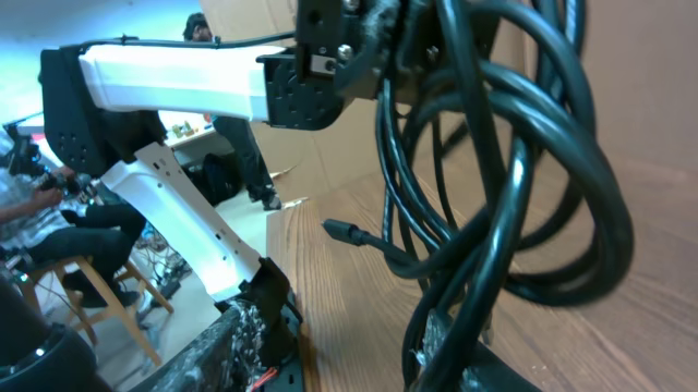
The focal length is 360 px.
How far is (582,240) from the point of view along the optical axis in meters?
0.56

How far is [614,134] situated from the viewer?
75.7 cm

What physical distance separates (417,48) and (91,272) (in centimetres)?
194.7

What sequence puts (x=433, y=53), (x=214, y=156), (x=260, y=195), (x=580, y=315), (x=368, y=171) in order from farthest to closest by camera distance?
(x=214, y=156)
(x=260, y=195)
(x=368, y=171)
(x=580, y=315)
(x=433, y=53)

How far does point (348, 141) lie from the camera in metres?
1.00

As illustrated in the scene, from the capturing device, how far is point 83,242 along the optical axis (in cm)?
159.3

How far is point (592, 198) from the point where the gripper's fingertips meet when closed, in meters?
0.06

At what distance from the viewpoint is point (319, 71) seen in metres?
0.20

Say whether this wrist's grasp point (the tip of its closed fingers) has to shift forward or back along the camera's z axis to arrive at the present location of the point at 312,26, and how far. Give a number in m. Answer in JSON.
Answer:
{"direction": "forward", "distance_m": 0.093}

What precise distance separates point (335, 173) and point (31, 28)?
11.922ft

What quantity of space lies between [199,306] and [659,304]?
2.11 metres

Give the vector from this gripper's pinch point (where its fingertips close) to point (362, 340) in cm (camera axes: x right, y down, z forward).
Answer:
(2.4, 17.8, 42.0)

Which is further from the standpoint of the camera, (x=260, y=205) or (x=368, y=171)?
(x=260, y=205)

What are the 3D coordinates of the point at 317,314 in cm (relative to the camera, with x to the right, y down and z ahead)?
(-4.7, 20.1, 59.1)

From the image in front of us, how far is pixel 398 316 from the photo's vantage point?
53.5cm

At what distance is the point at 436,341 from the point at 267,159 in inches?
35.92

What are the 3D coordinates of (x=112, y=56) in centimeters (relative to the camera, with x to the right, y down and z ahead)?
(-20.4, -12.1, 30.7)

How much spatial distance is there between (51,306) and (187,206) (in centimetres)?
207.5

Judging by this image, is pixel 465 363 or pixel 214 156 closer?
pixel 465 363

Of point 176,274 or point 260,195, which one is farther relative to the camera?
point 260,195

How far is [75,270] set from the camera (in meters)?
1.68

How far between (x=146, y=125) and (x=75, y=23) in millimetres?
3744

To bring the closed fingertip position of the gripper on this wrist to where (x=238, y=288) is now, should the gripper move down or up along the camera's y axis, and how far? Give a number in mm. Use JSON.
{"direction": "down", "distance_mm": 76}

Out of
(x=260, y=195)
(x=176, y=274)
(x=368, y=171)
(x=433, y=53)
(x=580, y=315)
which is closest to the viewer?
(x=433, y=53)

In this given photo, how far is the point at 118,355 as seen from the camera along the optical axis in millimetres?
1843

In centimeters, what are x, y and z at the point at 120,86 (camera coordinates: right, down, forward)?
(-20.2, -9.7, 31.5)

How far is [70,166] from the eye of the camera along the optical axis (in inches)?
13.90
